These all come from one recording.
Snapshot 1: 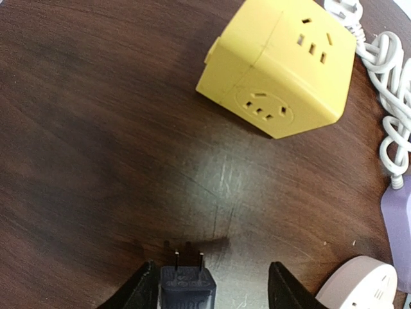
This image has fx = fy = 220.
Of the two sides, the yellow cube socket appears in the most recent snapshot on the right.
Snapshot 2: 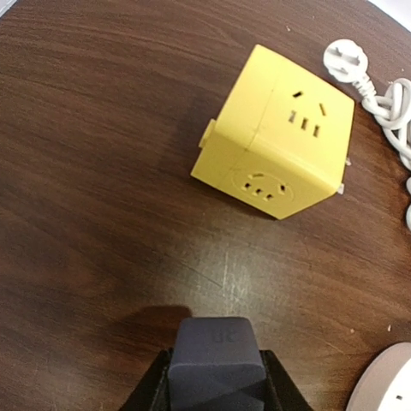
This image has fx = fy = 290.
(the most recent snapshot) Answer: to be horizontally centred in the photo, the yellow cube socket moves left.
